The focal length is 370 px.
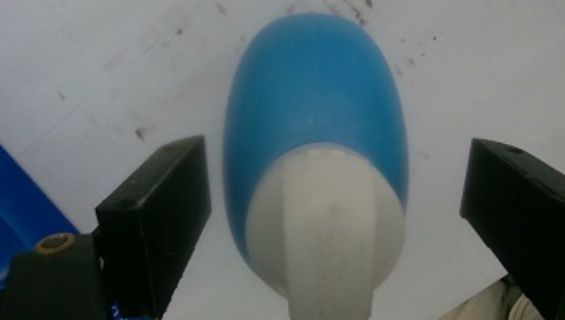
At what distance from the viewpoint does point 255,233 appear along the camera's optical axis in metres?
0.075

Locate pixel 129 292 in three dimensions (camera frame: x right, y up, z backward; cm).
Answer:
(-3.1, -2.7, -7.5)

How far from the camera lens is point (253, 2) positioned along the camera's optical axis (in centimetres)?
23.7

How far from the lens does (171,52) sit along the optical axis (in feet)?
0.809

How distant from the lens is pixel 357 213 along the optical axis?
6.6cm

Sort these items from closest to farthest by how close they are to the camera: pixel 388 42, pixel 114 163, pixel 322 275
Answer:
1. pixel 322 275
2. pixel 388 42
3. pixel 114 163

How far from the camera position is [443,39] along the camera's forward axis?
0.786 feet

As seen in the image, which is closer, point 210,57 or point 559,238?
point 559,238

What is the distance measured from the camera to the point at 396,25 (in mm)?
238

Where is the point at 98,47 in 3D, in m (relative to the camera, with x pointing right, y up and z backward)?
(-0.123, 0.076, -0.247)

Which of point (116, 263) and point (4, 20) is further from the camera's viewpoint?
point (4, 20)

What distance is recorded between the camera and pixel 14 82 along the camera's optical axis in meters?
0.254

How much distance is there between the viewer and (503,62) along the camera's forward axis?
0.242 m

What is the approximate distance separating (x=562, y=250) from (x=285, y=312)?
0.825ft

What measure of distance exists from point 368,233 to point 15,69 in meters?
0.280

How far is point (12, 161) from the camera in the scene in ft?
0.865

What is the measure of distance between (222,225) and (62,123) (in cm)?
13.2

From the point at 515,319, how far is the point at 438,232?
0.226 m

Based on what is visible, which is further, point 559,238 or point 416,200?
point 416,200

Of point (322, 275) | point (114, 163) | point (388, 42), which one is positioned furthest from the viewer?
point (114, 163)

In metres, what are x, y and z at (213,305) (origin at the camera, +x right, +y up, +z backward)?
(-0.053, -0.114, -0.292)

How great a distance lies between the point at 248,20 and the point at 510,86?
18.7cm

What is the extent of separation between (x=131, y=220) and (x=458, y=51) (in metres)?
0.243
